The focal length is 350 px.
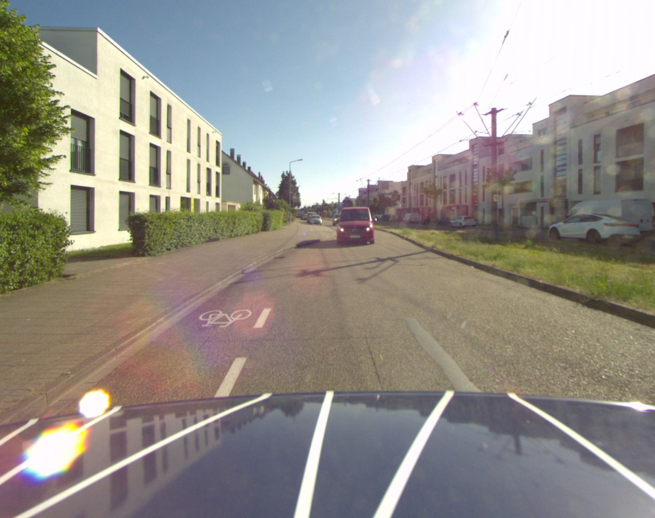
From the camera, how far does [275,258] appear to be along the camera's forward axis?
14.0 m

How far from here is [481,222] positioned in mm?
45416

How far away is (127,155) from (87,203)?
12.6ft

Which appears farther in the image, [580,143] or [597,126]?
[580,143]

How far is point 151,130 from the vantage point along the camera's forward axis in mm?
19307

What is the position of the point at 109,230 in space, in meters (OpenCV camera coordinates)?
(-9.61, -1.30, 15.59)

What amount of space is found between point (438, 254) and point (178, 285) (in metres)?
8.94

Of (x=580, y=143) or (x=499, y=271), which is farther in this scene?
(x=580, y=143)

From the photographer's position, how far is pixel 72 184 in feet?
42.7

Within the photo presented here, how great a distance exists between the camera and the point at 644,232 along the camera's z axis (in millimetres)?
15939

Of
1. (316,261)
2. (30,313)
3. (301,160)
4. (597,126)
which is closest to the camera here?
(30,313)

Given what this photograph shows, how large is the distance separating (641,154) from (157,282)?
3432 cm

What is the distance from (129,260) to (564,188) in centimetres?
3891

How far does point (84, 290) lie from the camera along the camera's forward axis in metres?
7.50

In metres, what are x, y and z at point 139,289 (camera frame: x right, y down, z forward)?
(-3.98, 0.62, 7.68)

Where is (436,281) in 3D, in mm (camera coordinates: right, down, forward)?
(2490, 486, 8269)

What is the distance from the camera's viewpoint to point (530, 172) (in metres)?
42.9

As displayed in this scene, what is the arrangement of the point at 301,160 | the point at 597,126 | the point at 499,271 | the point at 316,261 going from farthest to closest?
1. the point at 301,160
2. the point at 597,126
3. the point at 316,261
4. the point at 499,271

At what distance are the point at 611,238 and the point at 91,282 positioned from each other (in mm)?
20795

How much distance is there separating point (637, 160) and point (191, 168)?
1393 inches

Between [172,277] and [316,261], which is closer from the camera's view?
[172,277]

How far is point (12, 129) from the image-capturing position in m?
6.42

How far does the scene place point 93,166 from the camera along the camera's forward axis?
46.5 ft
